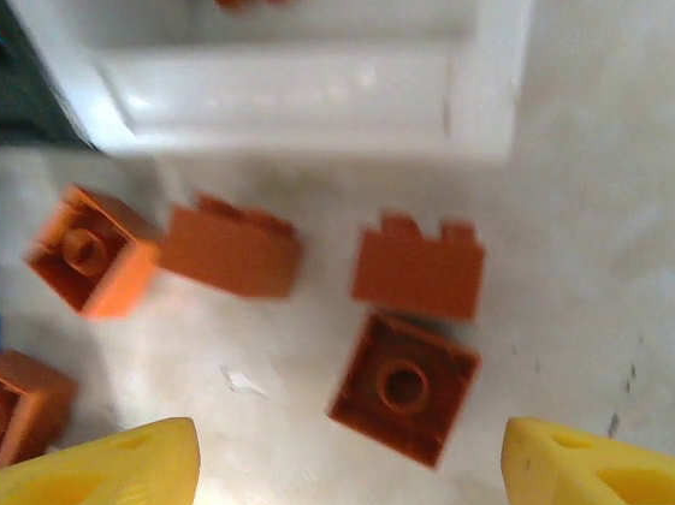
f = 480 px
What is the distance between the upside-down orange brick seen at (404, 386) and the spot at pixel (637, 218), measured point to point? 8.2 cm
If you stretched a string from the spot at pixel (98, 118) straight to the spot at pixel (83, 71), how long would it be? 1.4 cm
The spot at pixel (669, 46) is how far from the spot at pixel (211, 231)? 14.2 cm
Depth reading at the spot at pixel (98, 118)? 13.6 cm
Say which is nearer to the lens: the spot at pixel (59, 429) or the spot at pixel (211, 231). The spot at pixel (211, 231)
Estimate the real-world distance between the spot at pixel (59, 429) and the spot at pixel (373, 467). 11.5 cm
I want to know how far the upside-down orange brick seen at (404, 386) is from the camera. 12.5 cm
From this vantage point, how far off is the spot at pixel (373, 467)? 14.4 cm
